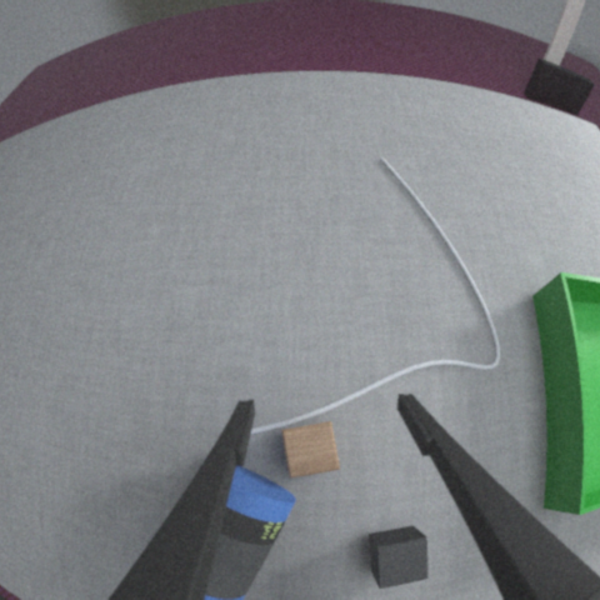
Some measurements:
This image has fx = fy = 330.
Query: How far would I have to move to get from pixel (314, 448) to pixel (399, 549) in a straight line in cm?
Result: roughly 9.6 cm
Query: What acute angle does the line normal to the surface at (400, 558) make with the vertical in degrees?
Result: roughly 0 degrees
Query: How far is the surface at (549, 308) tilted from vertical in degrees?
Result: roughly 0 degrees
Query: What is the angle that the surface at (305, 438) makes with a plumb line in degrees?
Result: roughly 90 degrees
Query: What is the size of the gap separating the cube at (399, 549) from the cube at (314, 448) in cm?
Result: roughly 6.3 cm
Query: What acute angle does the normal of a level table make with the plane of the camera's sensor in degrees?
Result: roughly 66 degrees
